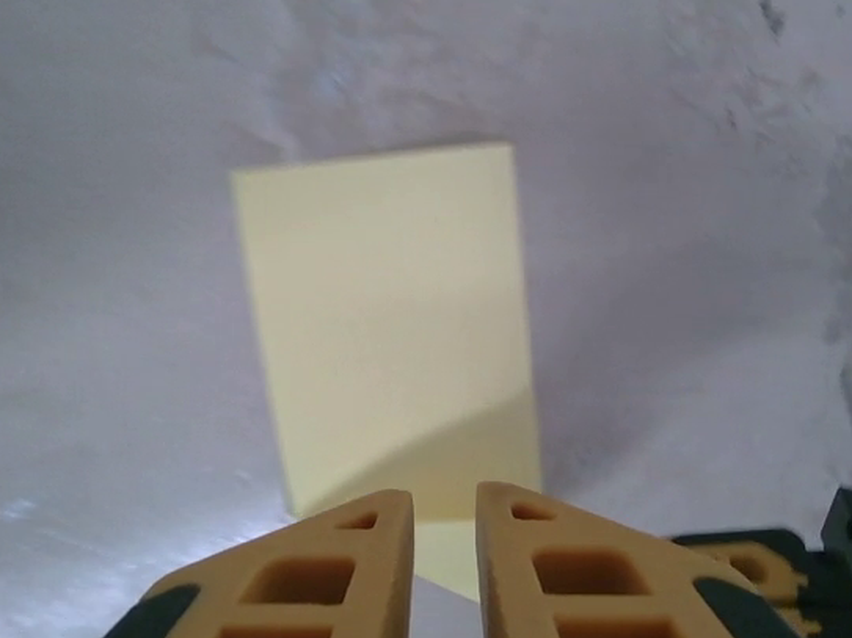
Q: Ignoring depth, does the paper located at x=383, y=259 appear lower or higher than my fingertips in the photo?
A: In the photo, the paper located at x=383, y=259 appears higher than the fingertips.
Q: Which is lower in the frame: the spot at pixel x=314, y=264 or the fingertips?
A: The fingertips are lower in the frame.
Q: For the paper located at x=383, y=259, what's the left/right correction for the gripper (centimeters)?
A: Best guess: 1.7 cm to the left.
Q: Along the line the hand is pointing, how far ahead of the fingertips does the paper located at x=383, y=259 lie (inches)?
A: 4.0 in from the fingertips.
